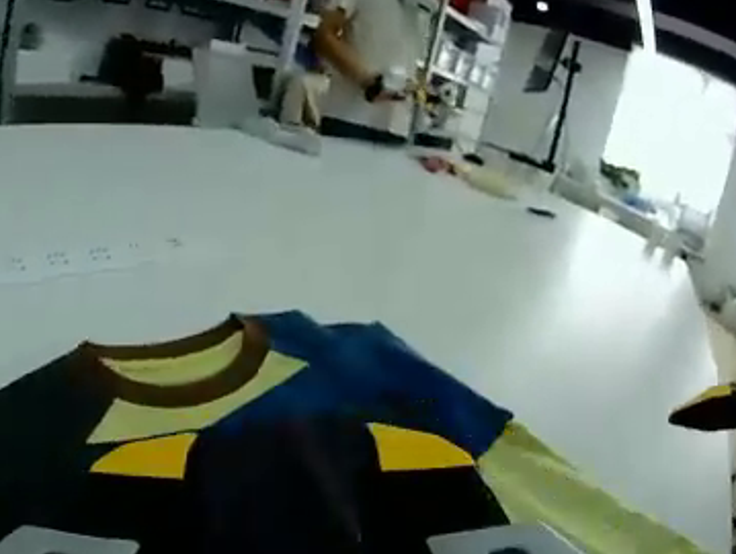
Question: What's the camera's distance to the spot at pixel (x=21, y=249)?
1: 82 millimeters
2: 156 millimeters
3: 299 millimeters
4: 43 millimeters
Answer: 3

Question: Please tell me the depth of the spot at pixel (x=382, y=335) as seen from the camera.
1: 362 millimeters
2: 167 millimeters
Answer: 1

Question: Check: the spot at pixel (x=618, y=78) nearer than 7000 millimeters to camera?
1: No
2: Yes
Answer: 2

Question: What's the range from the camera to the spot at pixel (x=351, y=528)?
1: 192 millimeters
2: 405 millimeters
Answer: 1

Question: Depth comparison between the spot at pixel (x=247, y=513) and the spot at pixel (x=222, y=306): which is farther?
1: the spot at pixel (x=222, y=306)
2: the spot at pixel (x=247, y=513)
Answer: 1

Question: Give the 3D distance separating the spot at pixel (x=644, y=245) and the spot at pixel (x=351, y=528).
1: 329 millimeters
2: 715 millimeters
3: 1553 millimeters
4: 152 millimeters
Answer: 3

